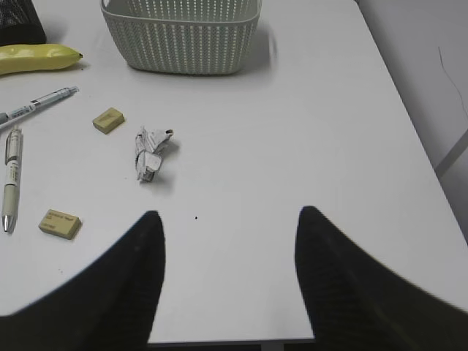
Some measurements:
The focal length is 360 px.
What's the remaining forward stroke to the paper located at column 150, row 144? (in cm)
The paper located at column 150, row 144 is 28.4 centimeters ahead.
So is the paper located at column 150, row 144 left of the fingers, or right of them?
Easy: left.
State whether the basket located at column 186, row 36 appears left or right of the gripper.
Hmm, left.
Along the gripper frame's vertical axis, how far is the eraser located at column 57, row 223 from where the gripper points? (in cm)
The up/down offset of the eraser located at column 57, row 223 from the tool axis, in the gripper's own frame, is 12.7 centimeters down.
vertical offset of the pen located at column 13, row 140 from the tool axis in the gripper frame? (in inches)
The gripper's vertical error to the pen located at column 13, row 140, expressed in its own frame, is 3.1 inches down.
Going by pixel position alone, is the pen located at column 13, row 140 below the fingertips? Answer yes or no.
No.
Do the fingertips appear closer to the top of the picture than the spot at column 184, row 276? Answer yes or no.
Yes.
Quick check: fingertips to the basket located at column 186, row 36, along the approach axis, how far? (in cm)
37.8 centimeters more.
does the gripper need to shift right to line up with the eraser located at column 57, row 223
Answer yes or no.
no
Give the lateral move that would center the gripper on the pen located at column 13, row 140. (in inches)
9.7 inches left to line up with the pen located at column 13, row 140.
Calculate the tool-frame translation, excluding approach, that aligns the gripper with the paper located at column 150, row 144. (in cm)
The in-plane displacement from the gripper axis to the paper located at column 150, row 144 amounts to 8.8 centimeters left and 7.9 centimeters down.
